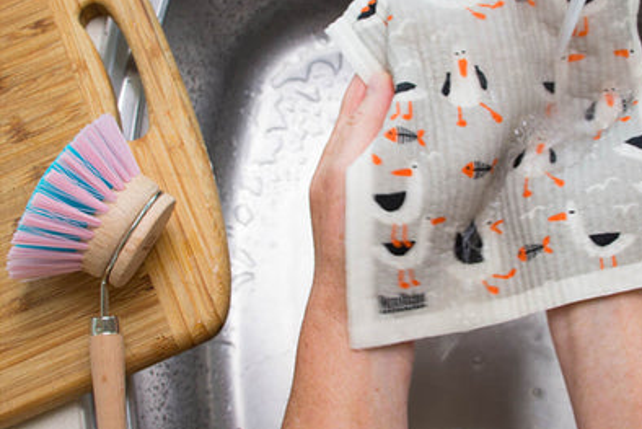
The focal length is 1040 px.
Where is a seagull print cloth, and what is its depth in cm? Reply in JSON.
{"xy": [507, 144], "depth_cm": 51.7}
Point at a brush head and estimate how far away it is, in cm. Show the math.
Position in the image: (88, 211)
Endpoints: (35, 278), (132, 154)
Apparent span = √((132 − 35)² + (278 − 154)²) = 157 px
True span ≈ 7.1 cm
Distance from the camera = focal length × true span / apparent span = 1040 × 7.1 / 157 = 47.0 cm
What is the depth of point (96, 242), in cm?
46.3
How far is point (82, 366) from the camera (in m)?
0.477
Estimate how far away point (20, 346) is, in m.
0.477
